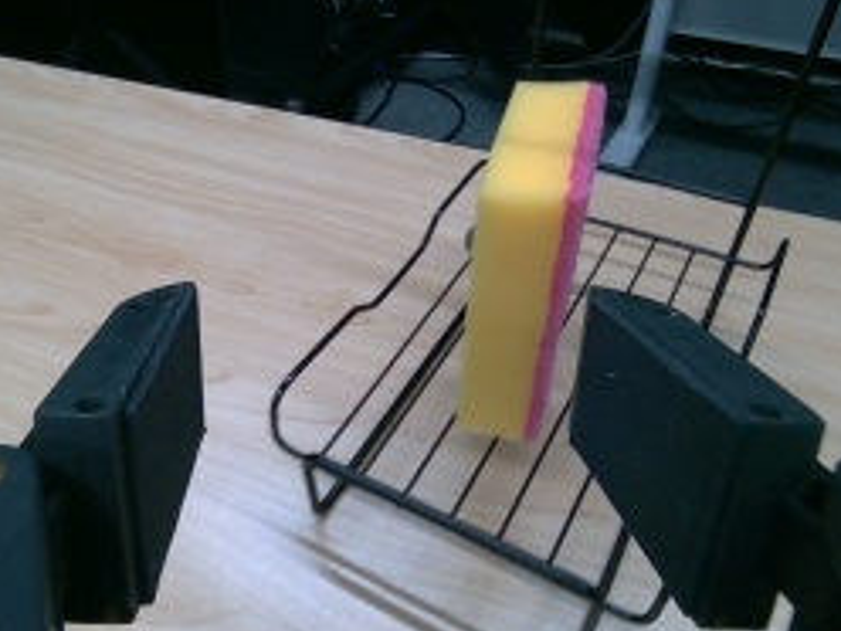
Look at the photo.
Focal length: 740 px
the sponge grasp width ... 2.9 cm
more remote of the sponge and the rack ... the rack
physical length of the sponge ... 12.5 cm
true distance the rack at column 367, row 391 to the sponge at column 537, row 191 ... 15.8 cm
